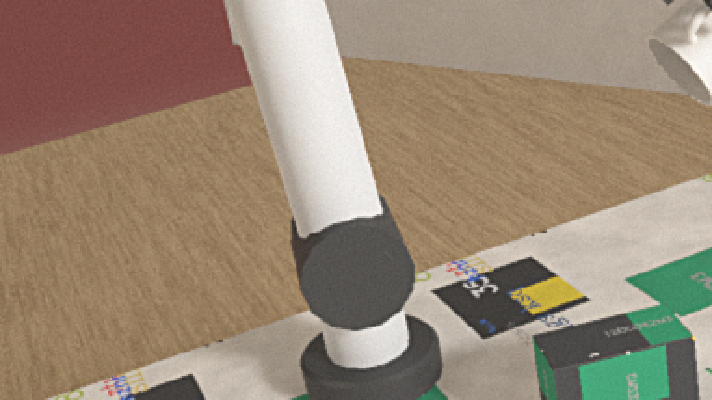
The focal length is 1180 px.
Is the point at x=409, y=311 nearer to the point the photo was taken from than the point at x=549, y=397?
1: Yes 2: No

2

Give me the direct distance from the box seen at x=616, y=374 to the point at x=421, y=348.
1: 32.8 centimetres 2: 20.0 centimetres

2

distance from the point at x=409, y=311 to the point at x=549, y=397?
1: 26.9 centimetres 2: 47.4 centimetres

1

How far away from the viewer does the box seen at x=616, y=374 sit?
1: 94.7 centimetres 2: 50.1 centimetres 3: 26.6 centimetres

1

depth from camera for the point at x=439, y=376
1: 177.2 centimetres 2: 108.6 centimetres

2

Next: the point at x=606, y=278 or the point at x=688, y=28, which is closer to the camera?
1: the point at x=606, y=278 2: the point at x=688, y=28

2

